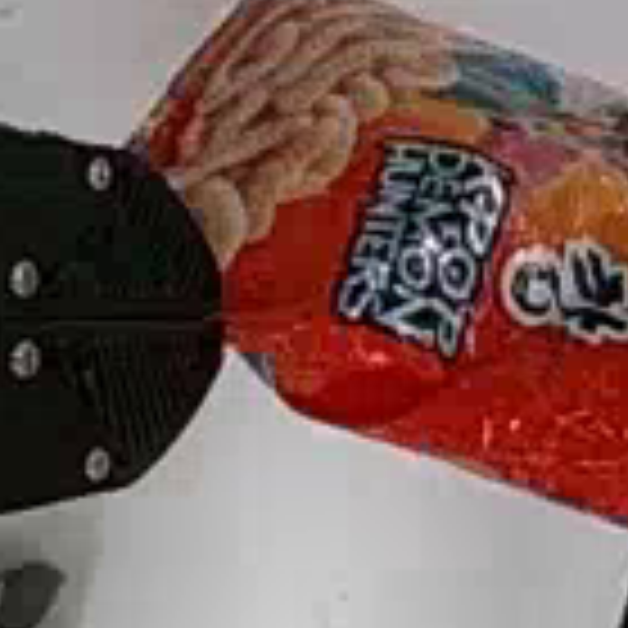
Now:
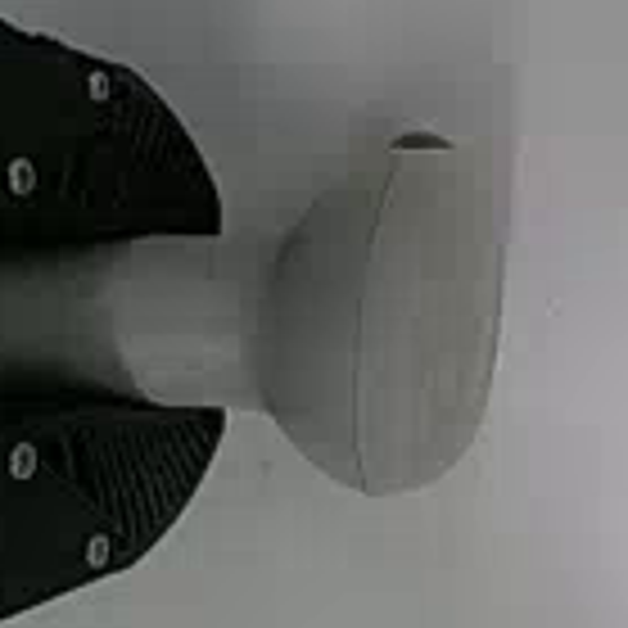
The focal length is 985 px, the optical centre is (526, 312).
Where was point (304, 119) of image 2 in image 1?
out of view
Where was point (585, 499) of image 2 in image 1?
out of view
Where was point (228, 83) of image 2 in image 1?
out of view
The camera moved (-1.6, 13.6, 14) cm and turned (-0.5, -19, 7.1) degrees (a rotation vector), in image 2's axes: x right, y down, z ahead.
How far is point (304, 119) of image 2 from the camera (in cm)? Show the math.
Same point in image 1: out of view, so can't triangulate
Depth ≈ 22.1 cm
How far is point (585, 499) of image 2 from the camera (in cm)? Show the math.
Same point in image 1: out of view, so can't triangulate
Depth ≈ 28.1 cm
